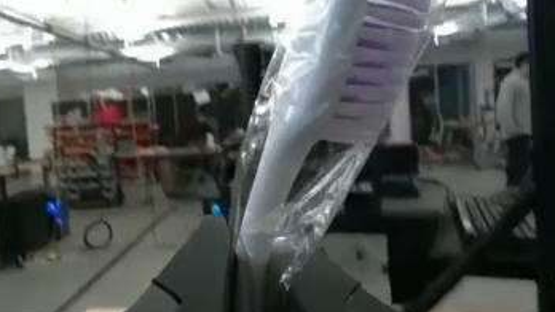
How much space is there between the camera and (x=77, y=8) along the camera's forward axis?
13.562ft

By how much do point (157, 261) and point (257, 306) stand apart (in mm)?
3221

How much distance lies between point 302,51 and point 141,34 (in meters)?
4.46

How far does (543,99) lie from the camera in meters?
0.73

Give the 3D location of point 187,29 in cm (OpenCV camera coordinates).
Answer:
(-77.6, -108.4, 434.4)

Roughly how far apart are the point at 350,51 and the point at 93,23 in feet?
14.78

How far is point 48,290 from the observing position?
8.976ft

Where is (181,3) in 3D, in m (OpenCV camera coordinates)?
(-0.827, -1.300, 4.319)

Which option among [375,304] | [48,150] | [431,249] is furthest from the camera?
[48,150]

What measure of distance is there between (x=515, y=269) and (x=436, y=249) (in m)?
0.18

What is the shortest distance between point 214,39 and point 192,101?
1.867ft

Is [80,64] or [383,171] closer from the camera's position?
[383,171]

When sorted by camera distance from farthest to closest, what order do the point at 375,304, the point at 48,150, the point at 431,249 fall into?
1. the point at 48,150
2. the point at 431,249
3. the point at 375,304

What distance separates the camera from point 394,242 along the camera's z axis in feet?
3.52

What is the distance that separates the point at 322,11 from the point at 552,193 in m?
0.78

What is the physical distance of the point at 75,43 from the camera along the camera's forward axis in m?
4.15

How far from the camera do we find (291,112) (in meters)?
0.09

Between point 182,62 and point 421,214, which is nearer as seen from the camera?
point 421,214

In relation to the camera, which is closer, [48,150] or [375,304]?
[375,304]

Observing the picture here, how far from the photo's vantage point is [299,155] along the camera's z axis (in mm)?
91

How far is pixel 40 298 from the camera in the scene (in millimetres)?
2644

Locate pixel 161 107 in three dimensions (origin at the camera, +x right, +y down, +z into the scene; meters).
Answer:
(-0.991, -0.415, 4.316)

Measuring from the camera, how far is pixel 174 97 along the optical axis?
14.230 feet
